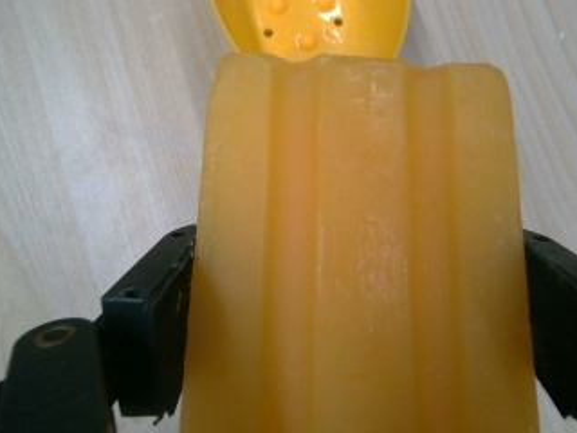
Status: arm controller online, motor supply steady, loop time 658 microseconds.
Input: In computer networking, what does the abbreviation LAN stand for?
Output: Local area network
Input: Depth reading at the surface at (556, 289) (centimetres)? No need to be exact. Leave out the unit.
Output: 7
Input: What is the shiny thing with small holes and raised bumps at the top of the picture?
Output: It looks like part of a yellow plastic item, possibly a strainer or soap dish.
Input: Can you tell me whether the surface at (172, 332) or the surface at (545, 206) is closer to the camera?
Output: surface at (172, 332)
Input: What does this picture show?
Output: A close view of a ribbed, waxy-looking orange-yellow block between black gripper fingers, with a shiny yellow item with holes behind it on a pale wood-grain surface.
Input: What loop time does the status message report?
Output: 658 microseconds
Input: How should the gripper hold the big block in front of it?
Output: Grip it evenly from both sides with gentle, steady pressure so it doesn't slip or get dented.
